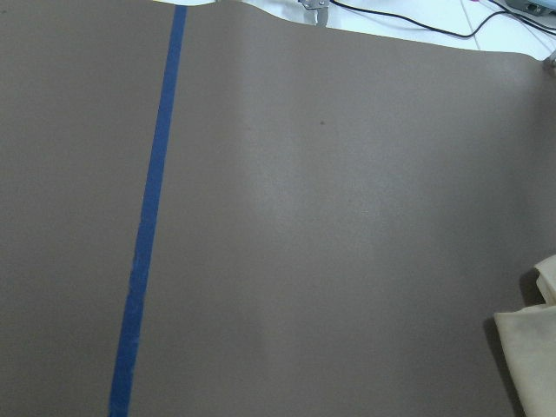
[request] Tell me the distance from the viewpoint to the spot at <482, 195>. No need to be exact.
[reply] 0.32 m
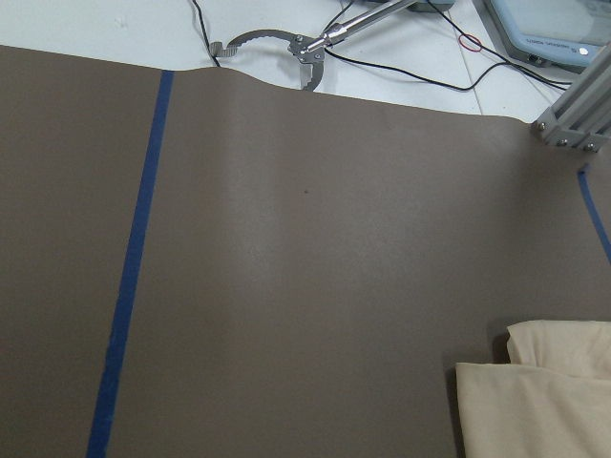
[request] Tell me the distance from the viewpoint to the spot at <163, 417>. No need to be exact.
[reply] 0.25 m
